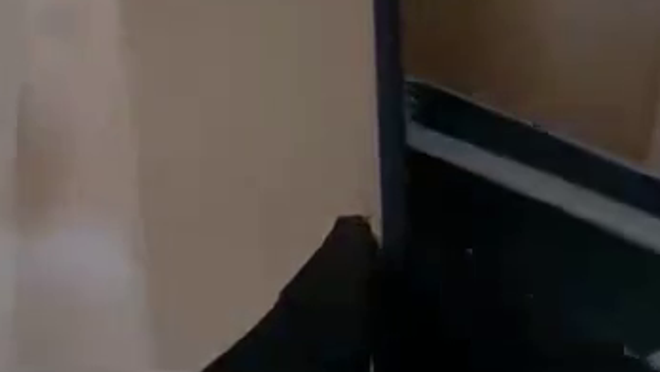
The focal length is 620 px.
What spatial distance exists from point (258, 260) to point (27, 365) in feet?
0.507

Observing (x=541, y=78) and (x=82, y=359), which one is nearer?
(x=541, y=78)

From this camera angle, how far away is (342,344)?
0.064 m

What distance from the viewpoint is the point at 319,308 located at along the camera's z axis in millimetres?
72

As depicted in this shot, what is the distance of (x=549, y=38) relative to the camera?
16.3cm

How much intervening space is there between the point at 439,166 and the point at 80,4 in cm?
15.7

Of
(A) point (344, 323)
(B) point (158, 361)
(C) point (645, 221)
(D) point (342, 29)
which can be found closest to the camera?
(A) point (344, 323)

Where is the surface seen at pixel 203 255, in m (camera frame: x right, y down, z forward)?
(-0.046, 0.025, 0.228)

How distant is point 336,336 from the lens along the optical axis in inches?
2.58

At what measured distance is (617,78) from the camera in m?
0.157

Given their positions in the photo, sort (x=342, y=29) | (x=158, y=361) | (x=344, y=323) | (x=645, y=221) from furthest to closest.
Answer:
(x=158, y=361) > (x=342, y=29) > (x=645, y=221) > (x=344, y=323)

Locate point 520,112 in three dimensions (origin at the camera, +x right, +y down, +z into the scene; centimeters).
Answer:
(5.3, -2.0, 16.9)

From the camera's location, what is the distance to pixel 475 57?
6.77 inches

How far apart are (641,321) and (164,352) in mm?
175

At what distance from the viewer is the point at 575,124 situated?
0.163 m

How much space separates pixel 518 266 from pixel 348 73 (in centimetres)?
7.4

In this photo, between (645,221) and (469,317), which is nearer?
(469,317)

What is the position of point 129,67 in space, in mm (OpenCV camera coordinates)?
(-75, -45, 228)

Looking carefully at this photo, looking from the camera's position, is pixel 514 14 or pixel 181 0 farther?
pixel 181 0

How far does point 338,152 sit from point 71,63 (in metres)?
0.125

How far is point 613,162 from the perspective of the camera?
152mm

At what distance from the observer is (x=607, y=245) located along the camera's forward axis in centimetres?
15.3

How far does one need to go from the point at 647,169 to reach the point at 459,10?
0.214ft
